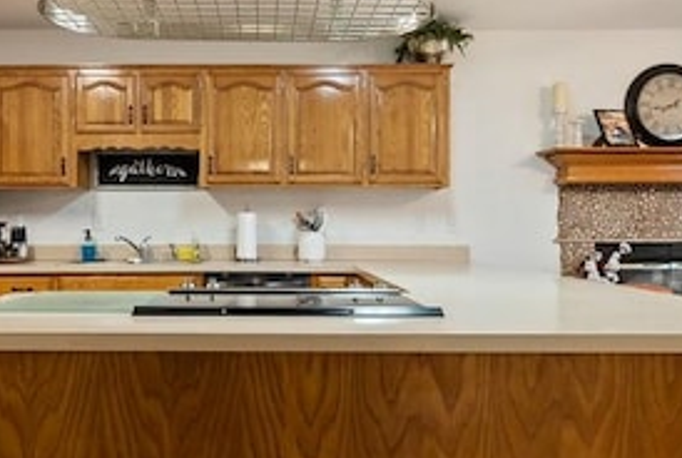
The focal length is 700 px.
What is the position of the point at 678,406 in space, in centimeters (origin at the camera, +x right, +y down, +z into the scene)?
(73, 39, 157)

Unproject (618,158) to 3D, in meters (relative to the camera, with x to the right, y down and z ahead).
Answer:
(1.66, -0.41, 4.46)

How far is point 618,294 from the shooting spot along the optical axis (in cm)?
208

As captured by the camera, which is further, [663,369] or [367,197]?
[367,197]

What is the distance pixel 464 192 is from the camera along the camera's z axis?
15.1 feet

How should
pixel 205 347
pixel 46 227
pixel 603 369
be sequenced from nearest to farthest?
pixel 205 347
pixel 603 369
pixel 46 227

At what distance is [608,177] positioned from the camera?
176 inches

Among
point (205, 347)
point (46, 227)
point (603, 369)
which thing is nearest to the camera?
point (205, 347)

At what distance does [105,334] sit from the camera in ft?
4.21

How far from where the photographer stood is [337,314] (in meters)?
1.52

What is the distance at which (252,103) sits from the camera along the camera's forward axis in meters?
4.14

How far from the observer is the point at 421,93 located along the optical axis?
4.26 metres

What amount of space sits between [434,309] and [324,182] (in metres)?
2.66

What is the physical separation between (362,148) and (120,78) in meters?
1.48

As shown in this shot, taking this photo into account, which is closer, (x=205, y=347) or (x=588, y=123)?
(x=205, y=347)

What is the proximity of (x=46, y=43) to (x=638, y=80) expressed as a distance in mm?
3743

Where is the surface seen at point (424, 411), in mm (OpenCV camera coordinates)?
(177, 407, 1529)

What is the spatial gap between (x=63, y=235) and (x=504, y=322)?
358cm

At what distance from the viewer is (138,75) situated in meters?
4.08

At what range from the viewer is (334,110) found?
4.18m

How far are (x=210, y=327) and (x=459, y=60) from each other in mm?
3650

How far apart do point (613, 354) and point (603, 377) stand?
5cm
